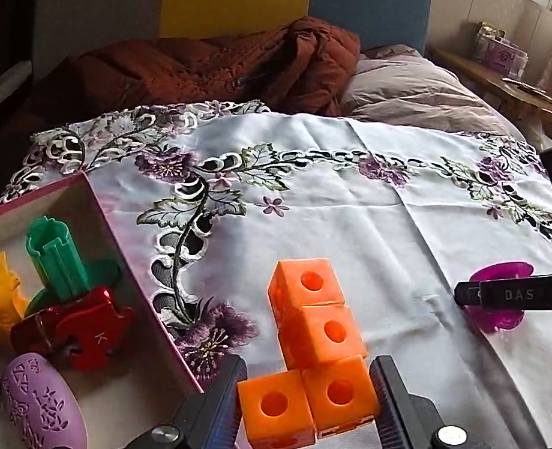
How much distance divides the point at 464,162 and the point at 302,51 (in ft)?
1.27

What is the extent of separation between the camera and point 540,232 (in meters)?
0.37

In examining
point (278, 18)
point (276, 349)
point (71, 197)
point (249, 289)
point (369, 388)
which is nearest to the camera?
point (369, 388)

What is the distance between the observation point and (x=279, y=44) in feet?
2.38

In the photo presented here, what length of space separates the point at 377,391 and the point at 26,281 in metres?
0.26

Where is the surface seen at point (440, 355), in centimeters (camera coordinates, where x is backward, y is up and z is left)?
(-22.1, -8.7, -11.1)

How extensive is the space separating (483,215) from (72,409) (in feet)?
1.38

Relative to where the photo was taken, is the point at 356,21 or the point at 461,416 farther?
the point at 356,21

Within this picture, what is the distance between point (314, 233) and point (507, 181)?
34.2cm

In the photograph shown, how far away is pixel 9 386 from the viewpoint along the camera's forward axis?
14.4 cm

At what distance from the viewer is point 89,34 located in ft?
2.60

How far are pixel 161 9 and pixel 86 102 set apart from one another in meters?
0.37

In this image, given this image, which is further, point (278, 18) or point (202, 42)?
point (278, 18)

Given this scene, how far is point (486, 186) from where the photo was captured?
42.8cm

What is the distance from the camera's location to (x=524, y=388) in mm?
201

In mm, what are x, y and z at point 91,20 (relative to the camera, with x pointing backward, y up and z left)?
(-776, 545, 489)

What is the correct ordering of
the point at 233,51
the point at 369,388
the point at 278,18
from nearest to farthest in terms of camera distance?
the point at 369,388 < the point at 233,51 < the point at 278,18

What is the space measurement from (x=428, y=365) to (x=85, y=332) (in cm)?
21.1

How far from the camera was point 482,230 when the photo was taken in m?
0.35

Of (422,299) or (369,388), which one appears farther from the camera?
(422,299)

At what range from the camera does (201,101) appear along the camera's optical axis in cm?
61.5

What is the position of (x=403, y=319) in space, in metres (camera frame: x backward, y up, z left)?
(-0.243, -0.066, -0.090)

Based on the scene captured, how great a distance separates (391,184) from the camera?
384mm
